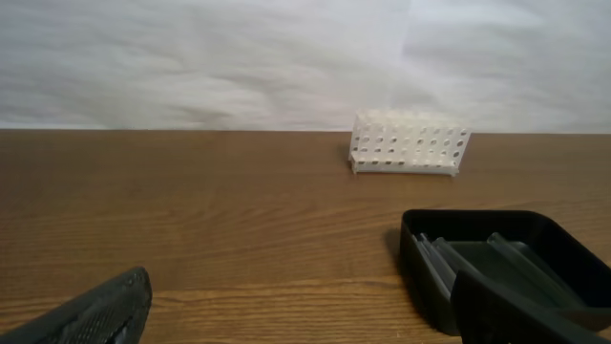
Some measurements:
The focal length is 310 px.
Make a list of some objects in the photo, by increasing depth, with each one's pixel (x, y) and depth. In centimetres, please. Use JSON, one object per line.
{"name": "black plastic tray", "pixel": [588, 276], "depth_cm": 30.7}
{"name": "clear plastic tube", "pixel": [560, 292], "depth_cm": 32.0}
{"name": "clear plastic tube", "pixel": [456, 261], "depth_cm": 34.8}

